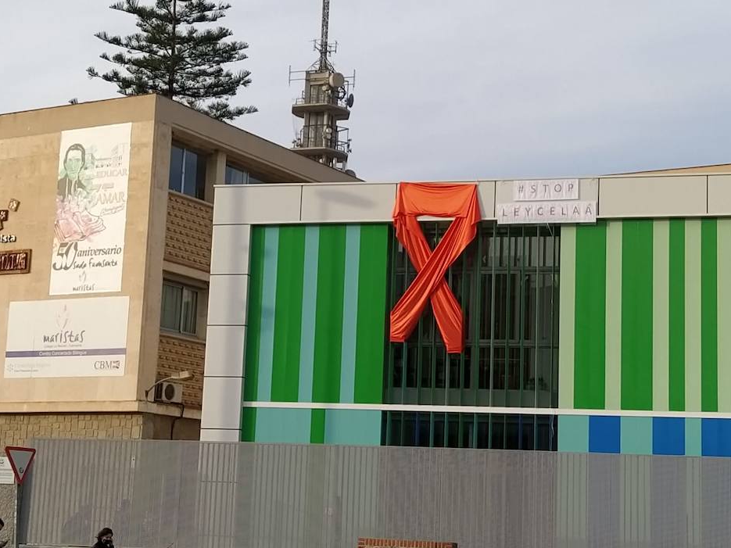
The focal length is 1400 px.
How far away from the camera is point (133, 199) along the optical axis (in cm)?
3375

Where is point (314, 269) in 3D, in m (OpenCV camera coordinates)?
(-1.03, -0.10, 28.52)

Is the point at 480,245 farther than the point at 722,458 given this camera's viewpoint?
Yes

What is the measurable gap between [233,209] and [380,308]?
380 centimetres

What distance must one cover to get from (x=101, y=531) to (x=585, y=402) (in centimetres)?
960

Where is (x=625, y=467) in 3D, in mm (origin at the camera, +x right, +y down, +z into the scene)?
(4199, 3138, 22809)

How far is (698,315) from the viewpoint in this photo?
26557 millimetres

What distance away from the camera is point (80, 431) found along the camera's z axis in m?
33.8

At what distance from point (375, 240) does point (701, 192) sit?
6.45 m

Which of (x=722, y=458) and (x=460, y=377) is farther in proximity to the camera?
(x=460, y=377)

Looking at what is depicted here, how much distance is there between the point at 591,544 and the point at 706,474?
2.14 metres

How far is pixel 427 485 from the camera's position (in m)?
23.5

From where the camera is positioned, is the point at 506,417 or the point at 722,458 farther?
the point at 506,417

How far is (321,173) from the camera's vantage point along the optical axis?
41.9 metres

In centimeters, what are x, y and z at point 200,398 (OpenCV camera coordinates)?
(-412, 311, 3497)

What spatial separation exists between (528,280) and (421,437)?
12.2 feet

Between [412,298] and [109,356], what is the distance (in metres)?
9.11

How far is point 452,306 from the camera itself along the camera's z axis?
27581 mm

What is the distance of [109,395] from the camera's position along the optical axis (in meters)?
33.2

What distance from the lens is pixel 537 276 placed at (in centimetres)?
2749

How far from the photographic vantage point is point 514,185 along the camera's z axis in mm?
27669
